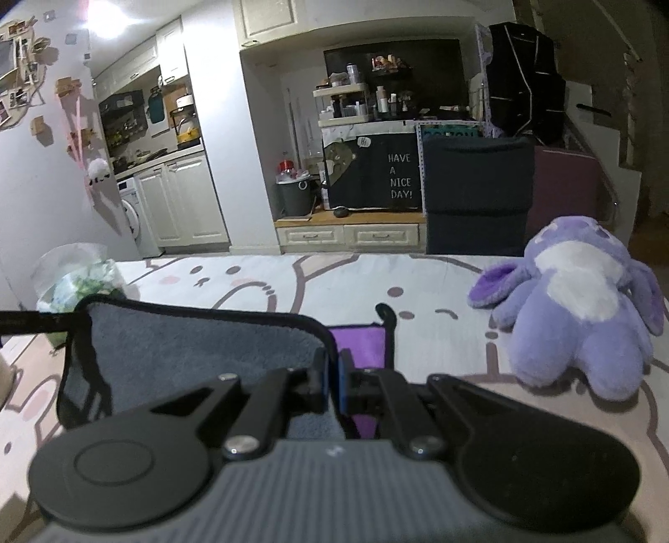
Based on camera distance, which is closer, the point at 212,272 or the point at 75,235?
the point at 212,272

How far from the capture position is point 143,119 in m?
2.42

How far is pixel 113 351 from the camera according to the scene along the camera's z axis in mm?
193

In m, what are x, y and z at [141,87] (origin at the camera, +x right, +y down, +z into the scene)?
(-1.897, -1.919, 2.152)

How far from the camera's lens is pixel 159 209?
7.871ft

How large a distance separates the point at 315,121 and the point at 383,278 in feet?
7.01

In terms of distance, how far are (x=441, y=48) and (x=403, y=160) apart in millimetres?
907

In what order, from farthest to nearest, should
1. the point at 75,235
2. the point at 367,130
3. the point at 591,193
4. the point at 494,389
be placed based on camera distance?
the point at 367,130, the point at 591,193, the point at 75,235, the point at 494,389

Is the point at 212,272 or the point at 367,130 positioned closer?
the point at 212,272

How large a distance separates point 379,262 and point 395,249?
1.62 m

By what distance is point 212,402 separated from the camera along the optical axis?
71mm

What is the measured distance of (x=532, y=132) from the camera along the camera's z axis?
1.33 meters

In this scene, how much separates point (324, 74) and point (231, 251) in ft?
5.13

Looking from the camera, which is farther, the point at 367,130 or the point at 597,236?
the point at 367,130

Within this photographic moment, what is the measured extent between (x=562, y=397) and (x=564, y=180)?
1585mm

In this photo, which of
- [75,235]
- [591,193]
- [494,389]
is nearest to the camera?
[494,389]

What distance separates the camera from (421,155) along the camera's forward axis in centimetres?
169.8

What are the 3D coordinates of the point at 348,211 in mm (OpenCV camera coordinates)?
(90, -487, 2059)

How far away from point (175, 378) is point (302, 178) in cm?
202.8

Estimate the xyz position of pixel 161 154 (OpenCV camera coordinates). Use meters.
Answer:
(-1.510, -1.122, 2.237)

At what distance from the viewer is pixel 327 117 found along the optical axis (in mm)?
1774

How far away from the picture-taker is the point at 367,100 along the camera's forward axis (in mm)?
1702

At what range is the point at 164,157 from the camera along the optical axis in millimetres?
2098
